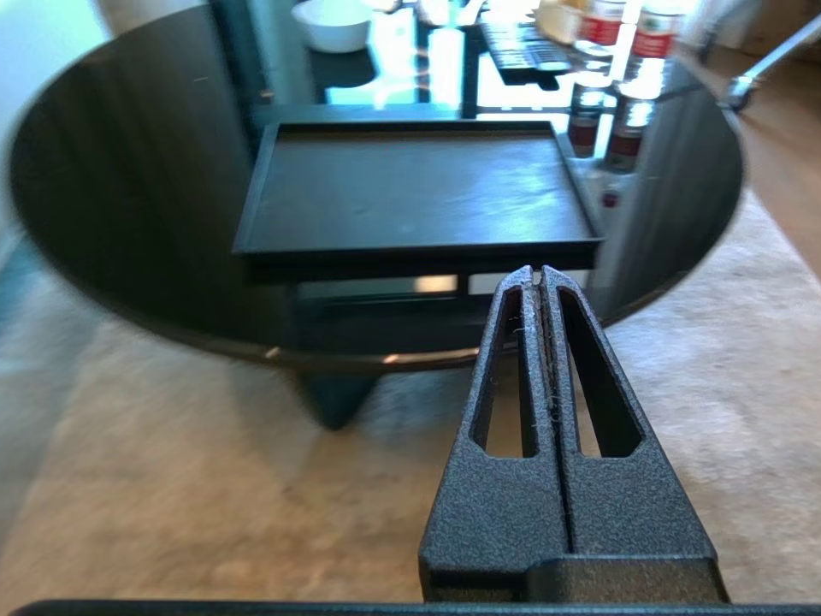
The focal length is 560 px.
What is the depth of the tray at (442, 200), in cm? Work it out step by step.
Real size ≈ 36.5 cm
Endpoints: (246, 203), (586, 198)
Size in the image = √((586 - 246)² + (203 - 198)²) = 340 px
Depth = focal length × real size / size in the image = 560 × 36.5 / 340 = 60.1 cm
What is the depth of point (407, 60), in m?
0.866
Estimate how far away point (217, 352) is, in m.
0.465
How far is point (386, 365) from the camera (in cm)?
45.9
